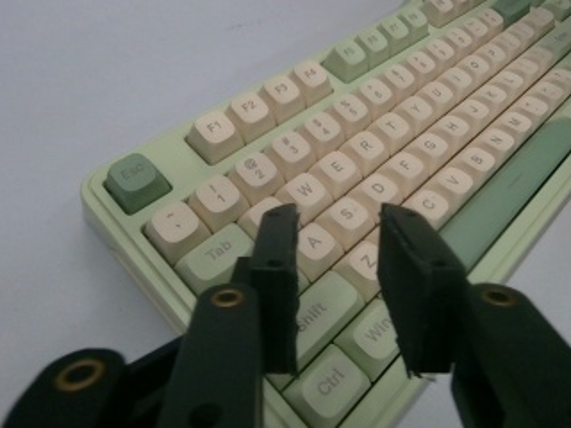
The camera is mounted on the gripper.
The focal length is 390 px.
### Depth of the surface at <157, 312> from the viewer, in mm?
156 millimeters

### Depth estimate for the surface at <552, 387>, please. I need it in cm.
4.8 centimeters

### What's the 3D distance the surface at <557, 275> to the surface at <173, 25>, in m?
0.277 meters

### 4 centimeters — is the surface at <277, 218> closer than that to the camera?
no

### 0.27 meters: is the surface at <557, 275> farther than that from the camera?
no

